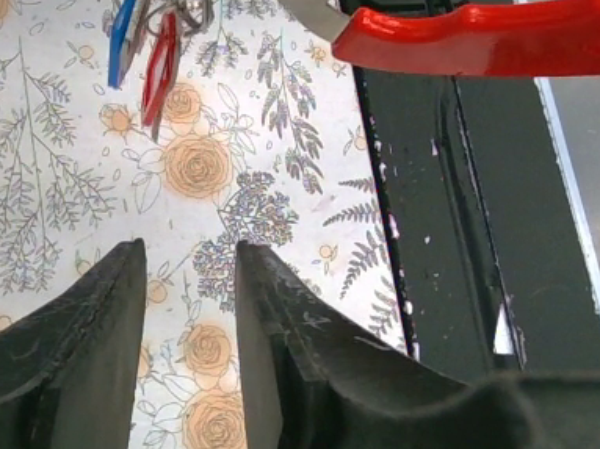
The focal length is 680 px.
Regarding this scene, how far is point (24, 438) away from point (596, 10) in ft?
0.390

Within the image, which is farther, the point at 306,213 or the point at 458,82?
the point at 458,82

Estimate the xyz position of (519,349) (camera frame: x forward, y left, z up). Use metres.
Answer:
(0.421, -0.125, -0.072)

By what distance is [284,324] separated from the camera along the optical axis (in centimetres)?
9.7

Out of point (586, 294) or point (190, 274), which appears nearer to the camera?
point (190, 274)

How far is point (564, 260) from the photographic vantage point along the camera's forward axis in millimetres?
443

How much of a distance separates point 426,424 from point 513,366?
0.403 metres

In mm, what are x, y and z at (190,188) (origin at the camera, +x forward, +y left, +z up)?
(392, 65, 21)

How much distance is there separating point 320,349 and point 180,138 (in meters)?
0.323

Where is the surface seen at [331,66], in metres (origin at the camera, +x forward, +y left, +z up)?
(0.433, -0.019, 0.102)

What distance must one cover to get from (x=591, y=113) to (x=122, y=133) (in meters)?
0.308

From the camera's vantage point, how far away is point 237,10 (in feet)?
1.394

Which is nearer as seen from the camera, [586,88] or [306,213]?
[306,213]

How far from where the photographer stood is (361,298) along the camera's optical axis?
0.405 m

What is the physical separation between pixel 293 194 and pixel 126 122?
109 mm

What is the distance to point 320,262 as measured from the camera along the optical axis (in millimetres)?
403

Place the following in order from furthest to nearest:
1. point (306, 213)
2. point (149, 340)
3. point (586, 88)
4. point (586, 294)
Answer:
point (586, 88), point (586, 294), point (306, 213), point (149, 340)

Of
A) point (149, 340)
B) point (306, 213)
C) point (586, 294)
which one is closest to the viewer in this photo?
point (149, 340)

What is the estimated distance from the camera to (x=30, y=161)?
36.9 cm

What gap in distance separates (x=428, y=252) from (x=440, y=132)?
0.079 metres

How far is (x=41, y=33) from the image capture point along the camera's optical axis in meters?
0.386

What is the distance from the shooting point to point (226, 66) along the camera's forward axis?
0.414m

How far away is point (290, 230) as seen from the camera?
403 mm
